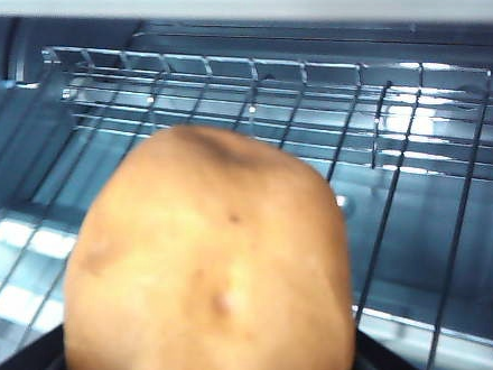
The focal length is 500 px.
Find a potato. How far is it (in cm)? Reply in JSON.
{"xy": [210, 326], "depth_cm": 8.1}
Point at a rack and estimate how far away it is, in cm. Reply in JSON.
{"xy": [294, 102], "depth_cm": 27.7}
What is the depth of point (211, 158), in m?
0.094
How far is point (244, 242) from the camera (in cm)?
8.5
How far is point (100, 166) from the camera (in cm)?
29.6
